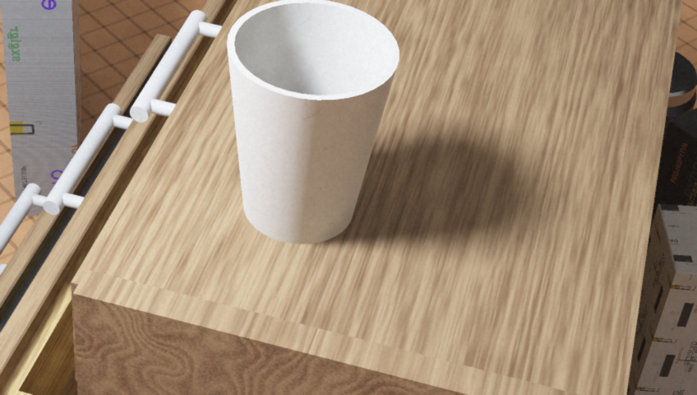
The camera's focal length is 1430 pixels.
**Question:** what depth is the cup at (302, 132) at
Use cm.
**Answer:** 60.3 centimetres.

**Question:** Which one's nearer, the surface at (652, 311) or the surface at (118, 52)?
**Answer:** Looks like the surface at (652, 311).

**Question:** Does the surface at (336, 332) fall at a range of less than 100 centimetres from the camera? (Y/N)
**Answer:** Y.

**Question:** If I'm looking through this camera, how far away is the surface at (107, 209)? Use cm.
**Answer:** About 83.3 centimetres from the camera.

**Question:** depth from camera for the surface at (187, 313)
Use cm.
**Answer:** 61.7 centimetres or so.

